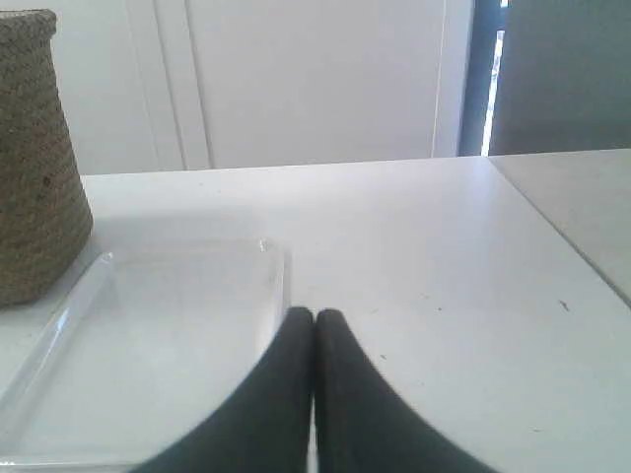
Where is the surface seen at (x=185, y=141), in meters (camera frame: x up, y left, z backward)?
(0.145, 0.253, -0.959)

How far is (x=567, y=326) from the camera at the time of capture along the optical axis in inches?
14.84

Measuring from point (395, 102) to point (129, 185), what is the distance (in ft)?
1.666

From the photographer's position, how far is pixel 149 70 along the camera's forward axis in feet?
2.937

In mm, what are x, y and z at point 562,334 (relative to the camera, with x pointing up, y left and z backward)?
(-90, -187, -370)

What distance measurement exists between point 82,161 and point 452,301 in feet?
2.740

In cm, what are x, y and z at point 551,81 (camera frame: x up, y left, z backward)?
(22.2, -39.5, -81.6)

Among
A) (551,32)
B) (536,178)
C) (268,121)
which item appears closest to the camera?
(536,178)

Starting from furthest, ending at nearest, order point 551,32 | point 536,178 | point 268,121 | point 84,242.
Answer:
1. point 268,121
2. point 551,32
3. point 536,178
4. point 84,242

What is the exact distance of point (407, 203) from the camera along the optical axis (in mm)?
580

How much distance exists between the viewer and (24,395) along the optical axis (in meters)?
0.357

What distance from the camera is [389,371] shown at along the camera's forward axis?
350 mm

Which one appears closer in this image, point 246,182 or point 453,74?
point 246,182

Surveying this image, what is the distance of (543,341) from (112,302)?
0.369 metres

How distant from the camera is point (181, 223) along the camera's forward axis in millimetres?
586

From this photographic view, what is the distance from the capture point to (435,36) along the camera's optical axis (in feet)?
2.856

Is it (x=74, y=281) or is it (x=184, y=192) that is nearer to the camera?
(x=74, y=281)

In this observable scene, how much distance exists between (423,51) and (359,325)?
642mm

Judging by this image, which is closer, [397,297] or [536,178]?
[397,297]

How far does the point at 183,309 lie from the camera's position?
434mm

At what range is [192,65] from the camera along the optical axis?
2.920 feet

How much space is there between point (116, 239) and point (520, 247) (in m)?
0.436

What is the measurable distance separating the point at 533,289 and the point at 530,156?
1.059ft
